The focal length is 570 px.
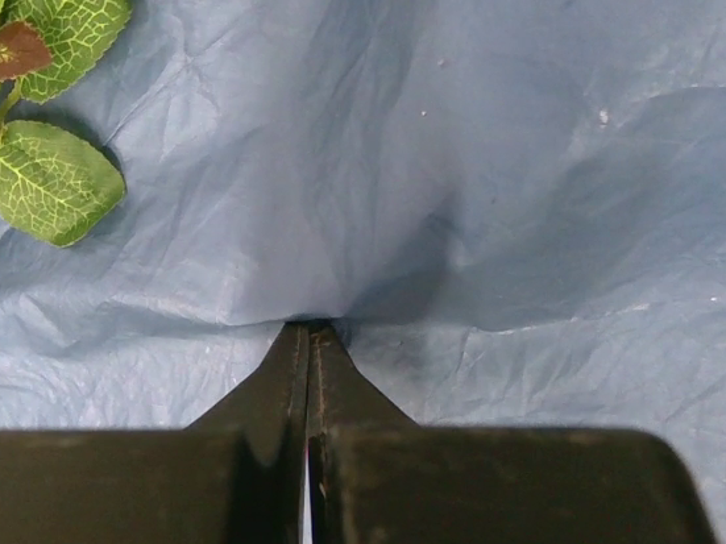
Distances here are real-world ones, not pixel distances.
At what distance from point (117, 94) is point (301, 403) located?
8.9 cm

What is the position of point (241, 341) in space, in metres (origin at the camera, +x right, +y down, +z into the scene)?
(-0.032, 0.018, 0.147)

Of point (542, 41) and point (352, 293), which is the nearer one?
point (542, 41)

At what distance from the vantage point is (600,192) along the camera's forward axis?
0.395ft

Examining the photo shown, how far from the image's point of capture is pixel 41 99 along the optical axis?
12.5 cm

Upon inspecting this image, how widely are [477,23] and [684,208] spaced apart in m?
0.057

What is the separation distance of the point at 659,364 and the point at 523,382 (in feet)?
0.098

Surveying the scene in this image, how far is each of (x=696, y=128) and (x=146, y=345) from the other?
0.138 meters

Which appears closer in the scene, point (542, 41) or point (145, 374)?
point (542, 41)

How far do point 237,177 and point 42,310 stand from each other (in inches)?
2.64

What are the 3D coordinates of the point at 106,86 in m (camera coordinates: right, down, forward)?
(-0.061, -0.044, 0.131)

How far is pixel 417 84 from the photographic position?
12.2 cm

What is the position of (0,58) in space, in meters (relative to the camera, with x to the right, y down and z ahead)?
(-0.079, -0.046, 0.116)

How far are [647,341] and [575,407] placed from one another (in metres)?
0.022

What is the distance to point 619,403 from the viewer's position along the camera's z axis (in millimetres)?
138

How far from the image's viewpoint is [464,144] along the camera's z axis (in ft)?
0.402

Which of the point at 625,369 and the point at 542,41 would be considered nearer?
the point at 542,41

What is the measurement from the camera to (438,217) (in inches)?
5.04

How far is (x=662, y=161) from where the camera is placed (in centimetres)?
11.7

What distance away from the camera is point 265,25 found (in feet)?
0.396

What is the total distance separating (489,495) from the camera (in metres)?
0.032
